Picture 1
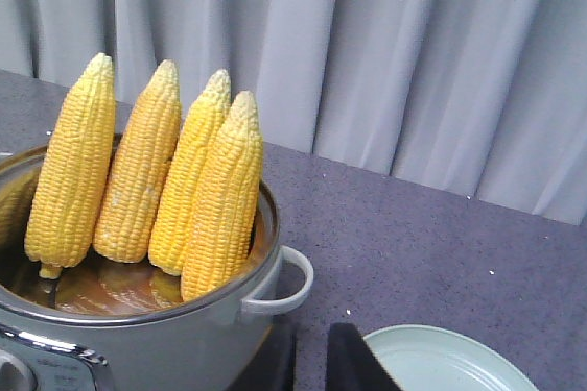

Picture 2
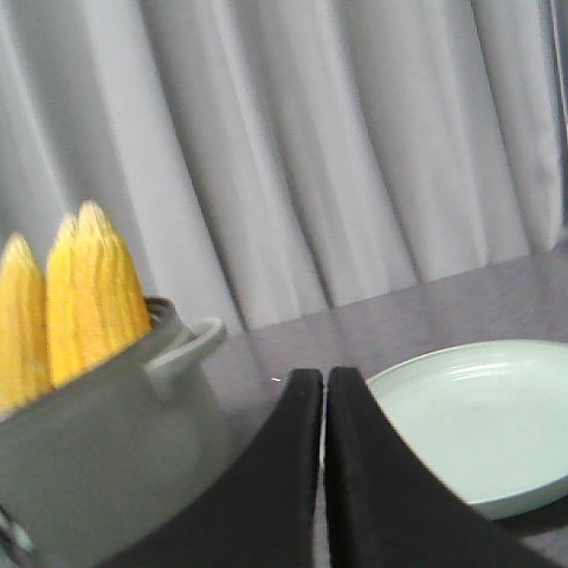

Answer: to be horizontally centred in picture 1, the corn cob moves right.
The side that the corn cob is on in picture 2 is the left.
